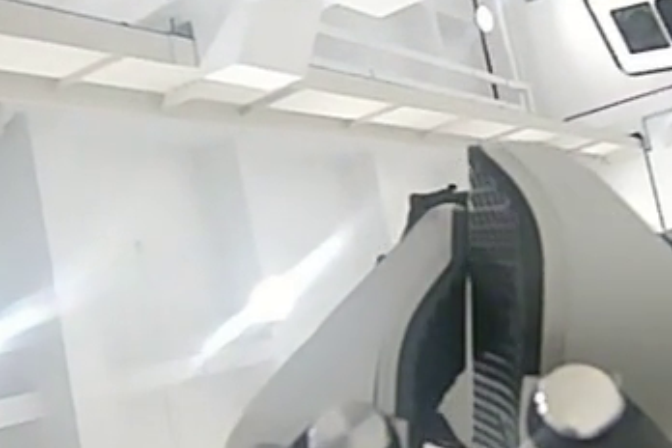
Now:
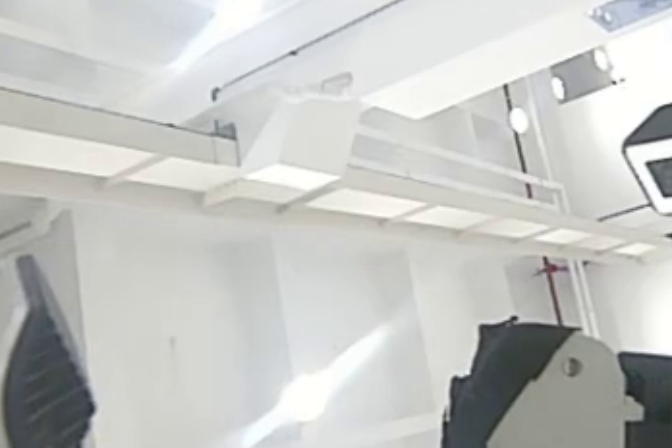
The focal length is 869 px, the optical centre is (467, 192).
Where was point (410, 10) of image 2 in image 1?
out of view
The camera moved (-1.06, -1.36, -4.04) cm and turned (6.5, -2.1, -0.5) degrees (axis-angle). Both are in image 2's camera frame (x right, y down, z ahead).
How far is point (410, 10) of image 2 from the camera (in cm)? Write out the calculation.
In image 1: out of view, so can't triangulate
Estimated depth ≈ 584.8 cm
